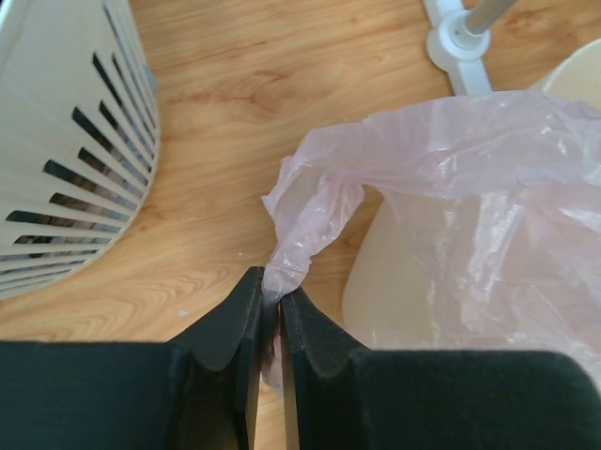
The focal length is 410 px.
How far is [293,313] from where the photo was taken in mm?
102

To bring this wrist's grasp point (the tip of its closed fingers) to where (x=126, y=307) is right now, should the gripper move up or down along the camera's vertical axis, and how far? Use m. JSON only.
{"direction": "down", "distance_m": 0.064}

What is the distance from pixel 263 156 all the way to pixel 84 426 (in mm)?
408

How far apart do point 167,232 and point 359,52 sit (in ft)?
0.93

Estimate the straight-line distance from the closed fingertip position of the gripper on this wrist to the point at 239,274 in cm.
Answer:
27.0

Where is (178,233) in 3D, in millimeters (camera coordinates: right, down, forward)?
(-125, 9, 409)

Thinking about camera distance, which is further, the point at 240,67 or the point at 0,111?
the point at 240,67

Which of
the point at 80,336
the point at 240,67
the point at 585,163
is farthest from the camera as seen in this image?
the point at 240,67

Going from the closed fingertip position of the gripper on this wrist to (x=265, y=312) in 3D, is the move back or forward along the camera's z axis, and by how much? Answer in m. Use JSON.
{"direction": "back", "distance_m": 0.026}

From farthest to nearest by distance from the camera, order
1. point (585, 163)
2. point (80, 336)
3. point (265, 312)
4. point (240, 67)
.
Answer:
point (240, 67)
point (80, 336)
point (585, 163)
point (265, 312)

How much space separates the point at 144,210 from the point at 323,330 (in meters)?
0.36

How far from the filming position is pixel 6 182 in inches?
5.93

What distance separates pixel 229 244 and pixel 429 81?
0.923ft

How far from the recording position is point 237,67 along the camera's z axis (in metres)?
0.43

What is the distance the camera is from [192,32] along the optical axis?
1.420 feet

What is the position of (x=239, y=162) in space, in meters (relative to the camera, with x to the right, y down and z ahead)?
(-0.064, -0.065, 0.424)

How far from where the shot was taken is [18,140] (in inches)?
5.69

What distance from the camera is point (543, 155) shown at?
5.85 inches

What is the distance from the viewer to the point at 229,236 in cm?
41.5

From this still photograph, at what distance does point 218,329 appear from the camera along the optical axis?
8.8cm

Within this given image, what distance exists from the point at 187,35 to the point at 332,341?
437 mm

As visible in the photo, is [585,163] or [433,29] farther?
[433,29]

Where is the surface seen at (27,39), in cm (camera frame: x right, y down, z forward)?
(-9.0, -6.1, 12.7)

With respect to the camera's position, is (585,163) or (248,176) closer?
(585,163)

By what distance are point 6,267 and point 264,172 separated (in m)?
0.26

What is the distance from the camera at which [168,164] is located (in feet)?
1.36

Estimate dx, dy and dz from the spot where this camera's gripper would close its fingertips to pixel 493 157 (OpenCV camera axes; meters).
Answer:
(0.080, -0.044, 0.002)
